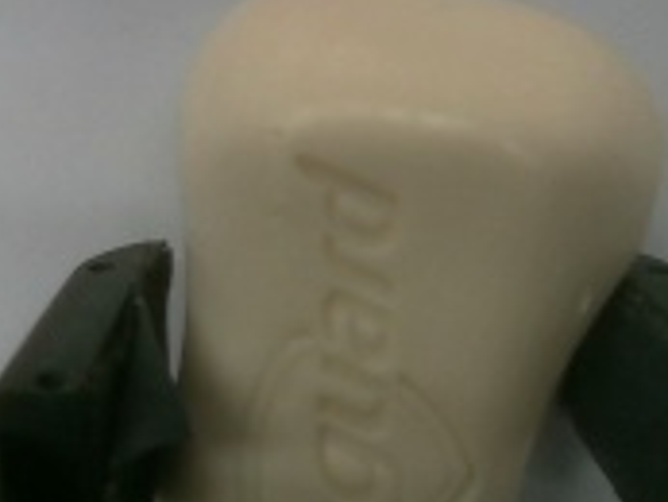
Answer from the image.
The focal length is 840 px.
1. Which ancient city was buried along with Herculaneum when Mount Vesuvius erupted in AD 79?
Pompeii was buried by the eruption.
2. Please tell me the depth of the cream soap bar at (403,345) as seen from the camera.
~3.2 inches
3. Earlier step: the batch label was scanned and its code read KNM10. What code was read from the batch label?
KNM10
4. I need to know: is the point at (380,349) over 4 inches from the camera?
No
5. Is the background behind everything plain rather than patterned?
Yes, it's plain.
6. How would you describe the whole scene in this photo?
A cream bar of soap with rounded edges and pressed-in lettering fills the middle of the view. Dark gripper fingers sit on either side of it, against a plain greyish background. The picture is slightly blurry.
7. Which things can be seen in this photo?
A cream soap bar and two dark gripper fingers are in view.
